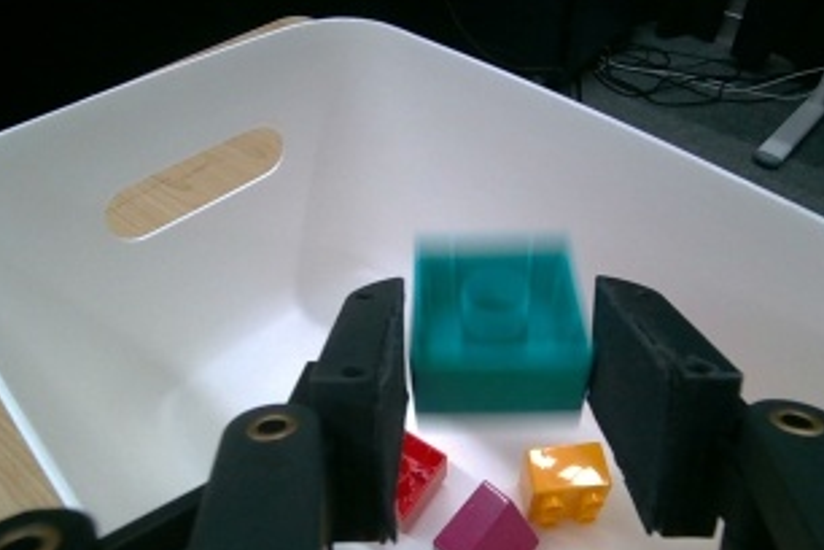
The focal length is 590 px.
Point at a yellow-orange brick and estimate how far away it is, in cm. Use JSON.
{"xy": [566, 478], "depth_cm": 22.6}
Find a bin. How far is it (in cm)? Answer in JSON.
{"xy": [192, 82], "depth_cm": 22.7}
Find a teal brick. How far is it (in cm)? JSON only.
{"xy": [502, 330], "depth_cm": 9.2}
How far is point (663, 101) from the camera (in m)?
1.759
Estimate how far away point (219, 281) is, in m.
0.284
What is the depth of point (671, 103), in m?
1.752
